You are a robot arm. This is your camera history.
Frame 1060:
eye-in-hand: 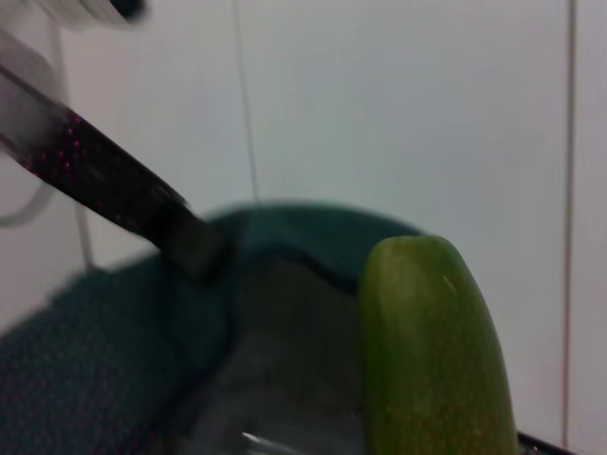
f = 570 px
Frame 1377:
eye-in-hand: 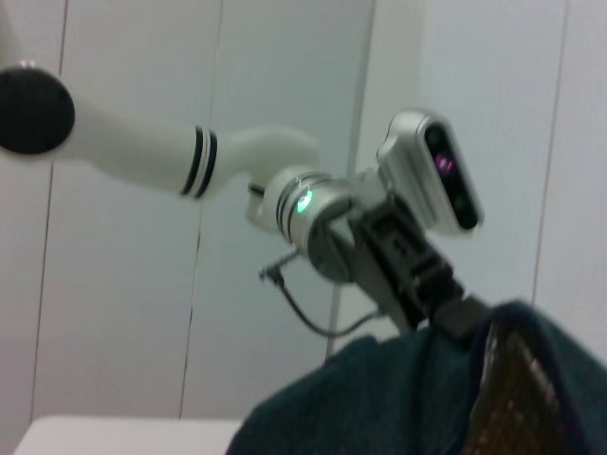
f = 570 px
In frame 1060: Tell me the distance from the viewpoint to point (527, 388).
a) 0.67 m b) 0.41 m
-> b
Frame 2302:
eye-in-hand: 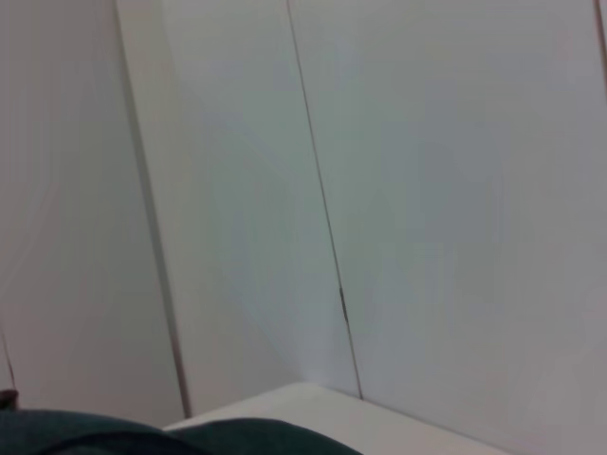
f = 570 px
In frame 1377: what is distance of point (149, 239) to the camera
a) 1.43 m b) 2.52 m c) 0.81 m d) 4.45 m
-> a
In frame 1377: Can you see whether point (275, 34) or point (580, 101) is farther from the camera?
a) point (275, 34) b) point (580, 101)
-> a
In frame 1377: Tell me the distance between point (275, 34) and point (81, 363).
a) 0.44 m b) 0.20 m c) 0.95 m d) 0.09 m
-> c
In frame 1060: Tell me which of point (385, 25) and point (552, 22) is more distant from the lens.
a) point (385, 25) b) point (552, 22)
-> a
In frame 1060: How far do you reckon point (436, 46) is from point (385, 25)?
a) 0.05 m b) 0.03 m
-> a
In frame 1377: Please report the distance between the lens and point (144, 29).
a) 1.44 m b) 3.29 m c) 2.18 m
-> a
